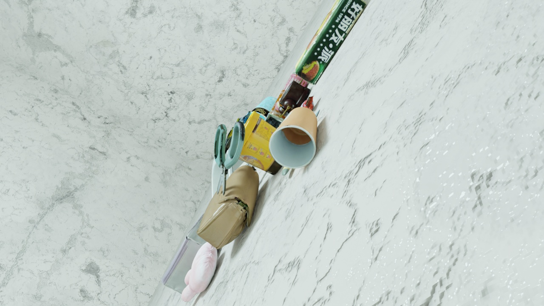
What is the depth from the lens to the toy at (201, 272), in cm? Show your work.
Opposite edges: (213, 246), (186, 302)
Actual size across the view ≈ 15.0 cm
Apparent size = √((213 − 186)² + (302 − 246)²) = 62 px
Focal length ≈ 390 px
Depth = focal length × actual size / apparent size = 390 × 15.0 / 62 = 94.4 cm
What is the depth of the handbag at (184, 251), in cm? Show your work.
Opposite edges: (202, 216), (167, 287)
Actual size across the view ≈ 22.1 cm
Apparent size = √((202 − 167)² + (287 − 216)²) = 79 px
Depth = focal length × actual size / apparent size = 390 × 22.1 / 79 = 109.1 cm
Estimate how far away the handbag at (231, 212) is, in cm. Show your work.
Opposite edges: (257, 172), (203, 239)
Actual size across the view ≈ 19.8 cm
Apparent size = √((257 − 203)² + (239 − 172)²) = 86 px
Depth = focal length × actual size / apparent size = 390 × 19.8 / 86 = 89.8 cm
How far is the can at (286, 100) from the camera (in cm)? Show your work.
Opposite edges: (303, 79), (278, 120)
Actual size across the view ≈ 14.6 cm
Apparent size = √((303 − 278)² + (120 − 79)²) = 48 px
Depth = focal length × actual size / apparent size = 390 × 14.6 / 48 = 118.6 cm
